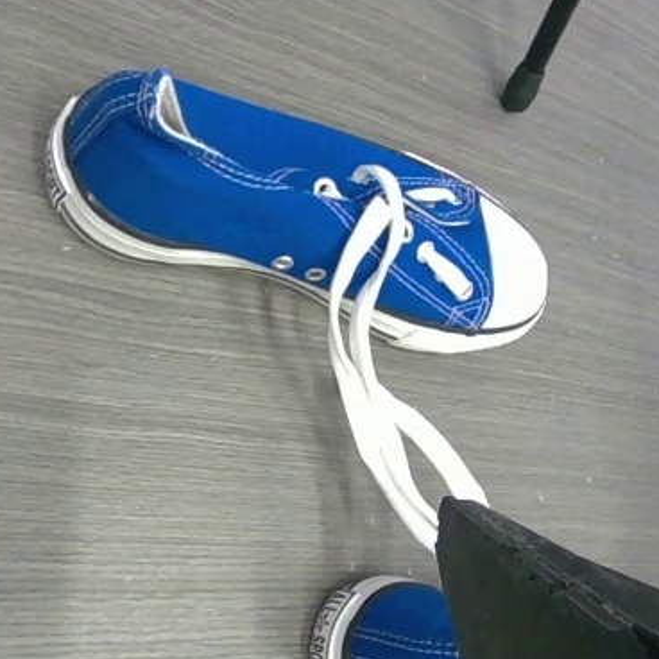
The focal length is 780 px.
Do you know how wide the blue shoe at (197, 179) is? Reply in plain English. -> It's about 66 mm across.
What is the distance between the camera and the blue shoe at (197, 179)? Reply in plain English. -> Roughly 269 mm from the viewpoint.
